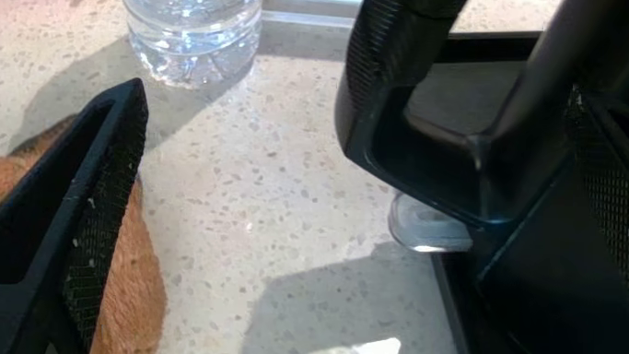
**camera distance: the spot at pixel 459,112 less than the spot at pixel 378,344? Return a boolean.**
False

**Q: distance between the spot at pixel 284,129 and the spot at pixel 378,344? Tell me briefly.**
The distance is about 0.104 m.

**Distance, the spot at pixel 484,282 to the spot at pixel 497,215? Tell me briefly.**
About 0.035 m, straight-line.

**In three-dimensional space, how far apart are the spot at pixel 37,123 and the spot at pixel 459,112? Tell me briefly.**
That's roughly 0.190 m.

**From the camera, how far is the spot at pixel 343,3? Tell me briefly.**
Looks like 0.325 m.

